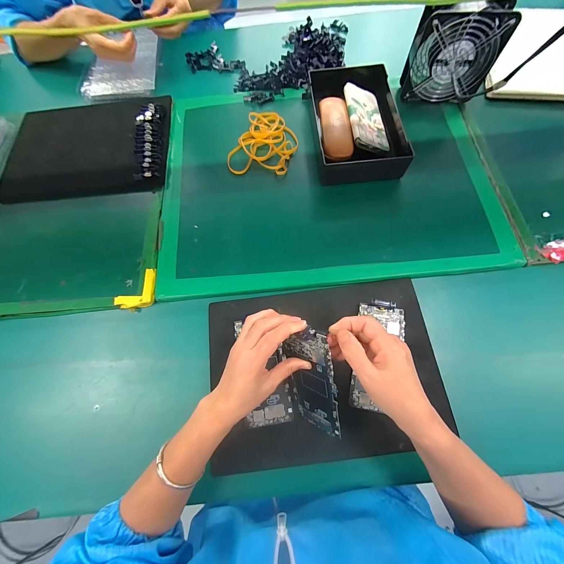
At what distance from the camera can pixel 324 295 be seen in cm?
43.9

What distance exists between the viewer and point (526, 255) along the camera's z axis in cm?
43.3

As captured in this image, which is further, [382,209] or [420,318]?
[382,209]

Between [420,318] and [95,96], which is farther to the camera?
[95,96]

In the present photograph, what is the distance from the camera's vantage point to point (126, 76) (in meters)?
0.59

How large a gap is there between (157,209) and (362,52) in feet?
5.94

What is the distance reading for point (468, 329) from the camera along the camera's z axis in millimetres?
554

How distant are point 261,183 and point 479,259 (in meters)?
0.41

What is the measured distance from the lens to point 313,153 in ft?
1.71

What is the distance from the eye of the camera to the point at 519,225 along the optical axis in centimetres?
45.2

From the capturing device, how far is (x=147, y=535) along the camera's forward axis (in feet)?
0.85

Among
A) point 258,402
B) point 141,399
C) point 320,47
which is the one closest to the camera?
point 258,402

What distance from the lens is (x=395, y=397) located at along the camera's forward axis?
0.25m

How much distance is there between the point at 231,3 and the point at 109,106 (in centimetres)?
45.9

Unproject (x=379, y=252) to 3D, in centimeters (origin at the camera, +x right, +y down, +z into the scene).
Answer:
(16.8, -5.1, 44.2)

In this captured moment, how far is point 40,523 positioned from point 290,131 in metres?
1.60

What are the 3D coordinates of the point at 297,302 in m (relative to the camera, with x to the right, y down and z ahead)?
(0.027, 0.035, 0.435)

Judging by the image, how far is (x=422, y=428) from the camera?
0.24m

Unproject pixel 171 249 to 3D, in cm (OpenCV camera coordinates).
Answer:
(-20.0, -5.8, 46.1)

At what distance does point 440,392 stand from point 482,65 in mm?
588

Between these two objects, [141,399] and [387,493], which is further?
[141,399]

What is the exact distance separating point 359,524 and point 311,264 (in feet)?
1.11

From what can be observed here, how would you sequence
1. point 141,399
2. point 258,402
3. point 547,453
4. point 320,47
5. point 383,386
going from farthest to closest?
point 320,47
point 547,453
point 141,399
point 258,402
point 383,386
